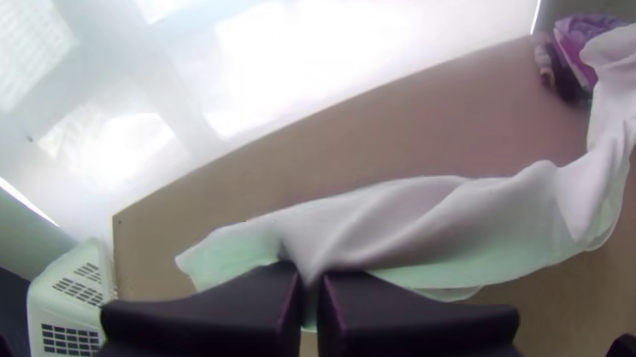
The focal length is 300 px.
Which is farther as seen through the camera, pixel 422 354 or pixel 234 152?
pixel 234 152

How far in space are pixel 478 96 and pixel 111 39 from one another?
732mm

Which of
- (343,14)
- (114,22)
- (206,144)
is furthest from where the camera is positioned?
(206,144)

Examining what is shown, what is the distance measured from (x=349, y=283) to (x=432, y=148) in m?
0.43

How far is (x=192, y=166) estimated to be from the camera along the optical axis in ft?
2.65

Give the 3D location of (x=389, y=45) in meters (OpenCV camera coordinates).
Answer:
(0.201, -0.372, 0.750)

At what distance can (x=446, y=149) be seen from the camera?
450mm

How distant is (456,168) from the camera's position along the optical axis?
42.7 centimetres

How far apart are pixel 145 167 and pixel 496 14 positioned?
121.6 cm

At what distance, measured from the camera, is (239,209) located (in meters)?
0.46

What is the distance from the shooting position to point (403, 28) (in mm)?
720

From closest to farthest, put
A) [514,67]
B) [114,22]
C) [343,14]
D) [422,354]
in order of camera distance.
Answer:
1. [422,354]
2. [114,22]
3. [514,67]
4. [343,14]

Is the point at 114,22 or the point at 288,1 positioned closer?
the point at 114,22

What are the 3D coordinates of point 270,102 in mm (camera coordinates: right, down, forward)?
(-126, -203, 764)

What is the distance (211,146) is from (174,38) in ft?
1.11

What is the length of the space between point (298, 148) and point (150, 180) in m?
0.54

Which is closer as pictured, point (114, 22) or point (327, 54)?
point (114, 22)

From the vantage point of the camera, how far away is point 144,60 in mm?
514

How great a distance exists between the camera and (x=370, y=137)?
0.49 metres

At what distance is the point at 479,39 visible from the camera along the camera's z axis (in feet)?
2.70

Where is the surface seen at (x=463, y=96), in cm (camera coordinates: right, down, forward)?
(28.1, -15.9, 50.4)

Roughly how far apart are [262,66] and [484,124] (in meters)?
0.51

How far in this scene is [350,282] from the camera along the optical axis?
0.240 ft
